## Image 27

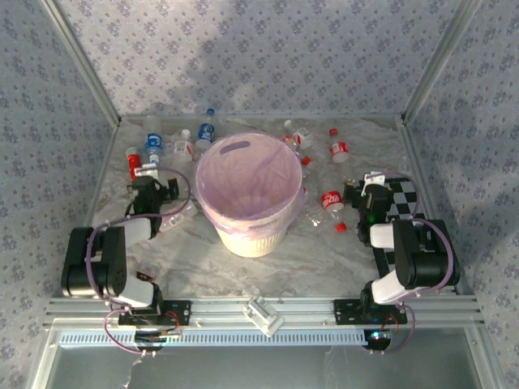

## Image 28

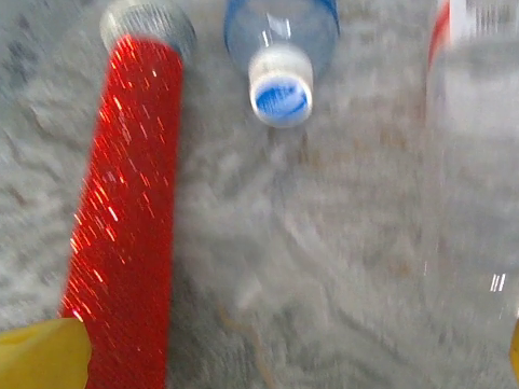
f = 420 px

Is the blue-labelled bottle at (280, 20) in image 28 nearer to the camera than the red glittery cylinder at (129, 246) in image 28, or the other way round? the red glittery cylinder
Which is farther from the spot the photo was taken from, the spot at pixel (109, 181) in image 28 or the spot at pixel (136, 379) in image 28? the spot at pixel (109, 181) in image 28
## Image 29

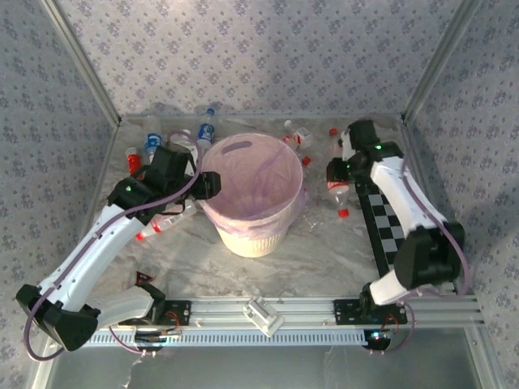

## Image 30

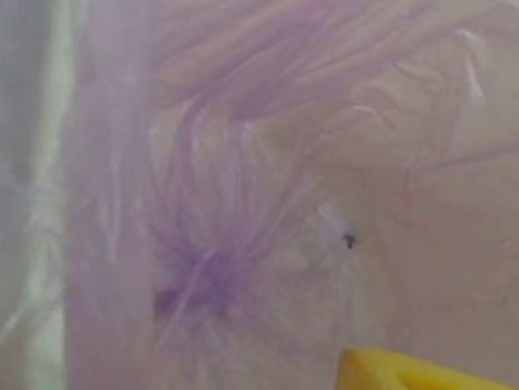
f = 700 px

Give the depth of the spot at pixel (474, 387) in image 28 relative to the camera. 149 mm
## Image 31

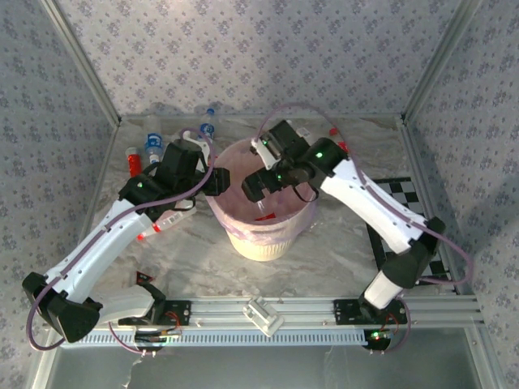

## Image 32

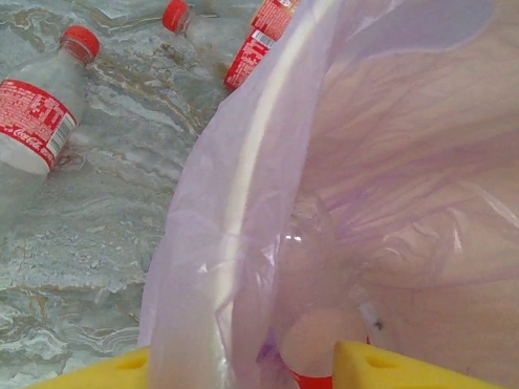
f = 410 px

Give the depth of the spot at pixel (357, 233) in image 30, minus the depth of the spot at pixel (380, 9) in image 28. -85 mm
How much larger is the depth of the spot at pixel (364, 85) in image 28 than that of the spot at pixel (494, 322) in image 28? 81 mm
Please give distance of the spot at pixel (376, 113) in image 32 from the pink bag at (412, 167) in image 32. 60 mm
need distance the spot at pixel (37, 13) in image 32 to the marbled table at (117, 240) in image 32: 238 mm
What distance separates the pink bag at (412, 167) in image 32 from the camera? 253 mm
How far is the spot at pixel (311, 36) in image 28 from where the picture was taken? 205 mm
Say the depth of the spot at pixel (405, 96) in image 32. 199 mm
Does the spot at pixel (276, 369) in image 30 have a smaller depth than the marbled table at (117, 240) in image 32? yes
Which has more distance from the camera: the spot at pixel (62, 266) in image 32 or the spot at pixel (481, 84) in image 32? the spot at pixel (62, 266) in image 32
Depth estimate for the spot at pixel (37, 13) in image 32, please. 395 mm
